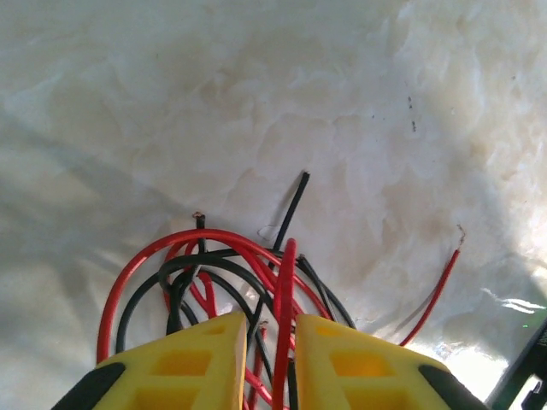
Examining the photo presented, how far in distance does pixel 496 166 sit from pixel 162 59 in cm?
24.1

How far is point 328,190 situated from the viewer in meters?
0.173

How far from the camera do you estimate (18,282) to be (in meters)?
0.112

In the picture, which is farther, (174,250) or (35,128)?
(174,250)

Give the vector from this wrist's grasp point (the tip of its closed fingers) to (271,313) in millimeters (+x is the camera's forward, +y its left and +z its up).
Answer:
(66, -1, -16)

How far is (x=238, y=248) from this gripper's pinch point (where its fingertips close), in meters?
0.044

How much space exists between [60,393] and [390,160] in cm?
18.7

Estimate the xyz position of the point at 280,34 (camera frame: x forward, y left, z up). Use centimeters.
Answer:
(15.5, -0.6, 8.1)

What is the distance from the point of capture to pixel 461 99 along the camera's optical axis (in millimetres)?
223

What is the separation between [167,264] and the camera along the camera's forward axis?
127 mm

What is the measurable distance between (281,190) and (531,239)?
243 millimetres

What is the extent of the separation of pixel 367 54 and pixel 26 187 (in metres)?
0.170

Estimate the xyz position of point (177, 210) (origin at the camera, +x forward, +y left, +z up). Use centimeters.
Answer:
(13.7, 3.7, -0.1)

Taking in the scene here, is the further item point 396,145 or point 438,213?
point 438,213

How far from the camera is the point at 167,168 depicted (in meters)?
0.134

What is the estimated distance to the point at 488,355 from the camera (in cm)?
25.1

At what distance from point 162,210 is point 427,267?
0.550 ft

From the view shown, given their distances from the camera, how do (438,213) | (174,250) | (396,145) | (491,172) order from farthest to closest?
(491,172), (438,213), (396,145), (174,250)

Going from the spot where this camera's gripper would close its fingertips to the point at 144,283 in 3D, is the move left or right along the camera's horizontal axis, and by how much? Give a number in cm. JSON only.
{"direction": "left", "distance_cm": 4.8}

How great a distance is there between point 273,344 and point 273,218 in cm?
6.1

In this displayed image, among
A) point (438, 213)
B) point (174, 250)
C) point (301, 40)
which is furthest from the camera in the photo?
point (438, 213)

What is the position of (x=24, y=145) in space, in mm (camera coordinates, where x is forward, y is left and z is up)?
(111, 82, 21)

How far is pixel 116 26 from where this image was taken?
123 millimetres

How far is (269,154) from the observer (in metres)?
0.155

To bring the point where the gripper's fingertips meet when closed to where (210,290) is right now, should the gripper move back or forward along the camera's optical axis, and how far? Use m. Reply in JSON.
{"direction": "forward", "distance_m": 0.049}

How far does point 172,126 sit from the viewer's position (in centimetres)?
13.4

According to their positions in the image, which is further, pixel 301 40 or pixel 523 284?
pixel 523 284
